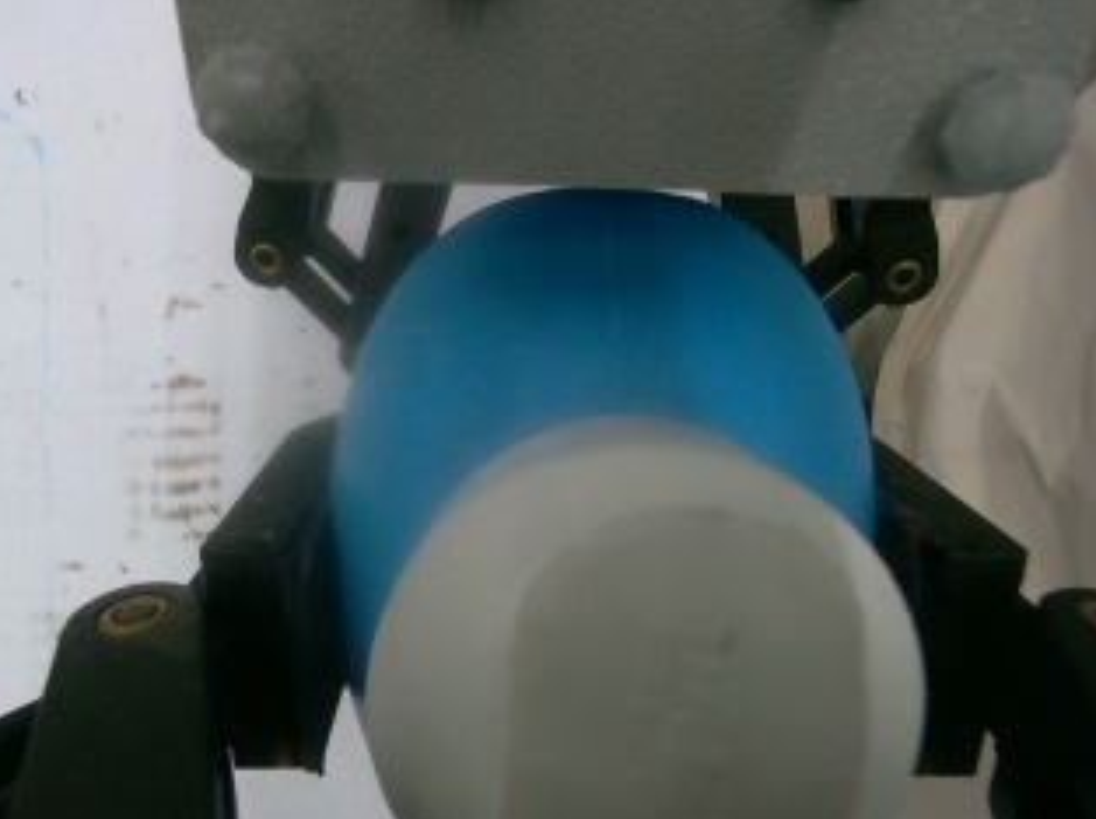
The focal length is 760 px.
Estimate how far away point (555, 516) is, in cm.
5.9
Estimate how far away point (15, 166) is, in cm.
32.2
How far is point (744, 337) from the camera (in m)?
0.079
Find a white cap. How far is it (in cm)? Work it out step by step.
Location: (646, 673)
Edges: (379, 628), (912, 628)
Size in the image = 912 − 379 = 533 px
True size ≈ 4.3 cm
Depth = focal length × true size ÷ size in the image = 760 × 4.3 ÷ 533 = 6.1 cm
